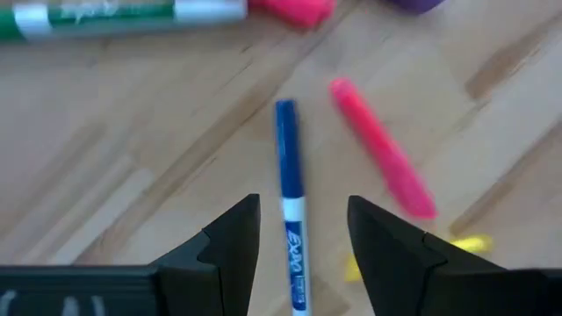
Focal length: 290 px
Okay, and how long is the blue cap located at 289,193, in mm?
About 47 mm, I think.

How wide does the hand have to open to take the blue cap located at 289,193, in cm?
I'd say 1.1 cm.

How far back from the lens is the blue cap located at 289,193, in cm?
13.8 cm, roughly.

